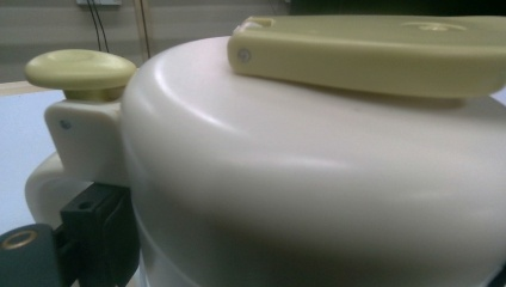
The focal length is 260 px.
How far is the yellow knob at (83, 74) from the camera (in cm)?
5.0
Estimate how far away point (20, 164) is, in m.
0.187
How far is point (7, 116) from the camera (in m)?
0.233
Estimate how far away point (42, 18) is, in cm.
101.4
